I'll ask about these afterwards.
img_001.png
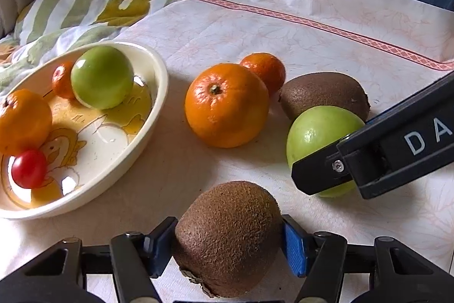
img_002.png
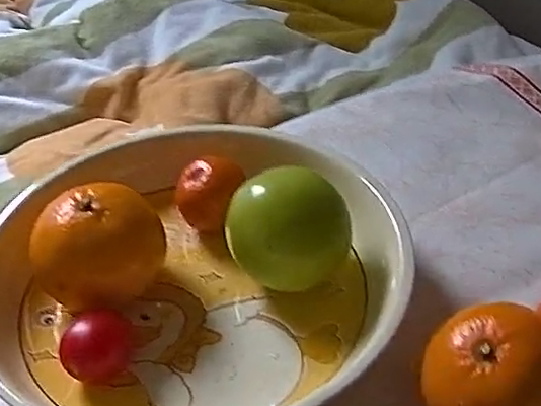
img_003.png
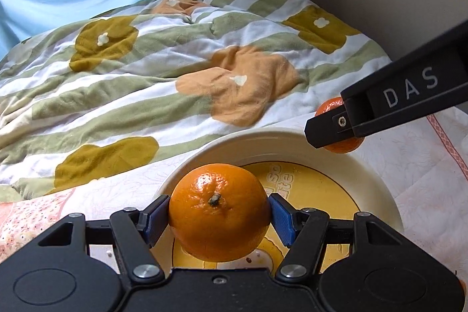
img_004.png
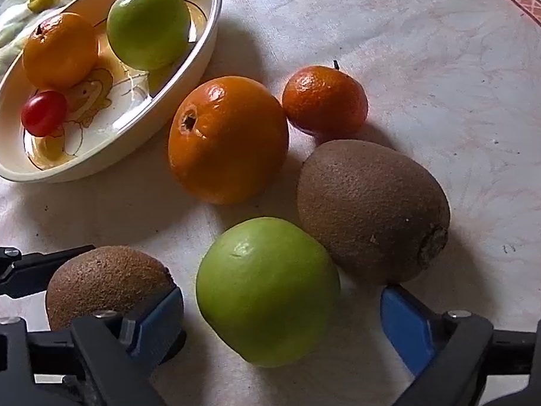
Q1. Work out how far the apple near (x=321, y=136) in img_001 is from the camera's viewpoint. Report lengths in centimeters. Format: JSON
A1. {"result_cm": 15.1}

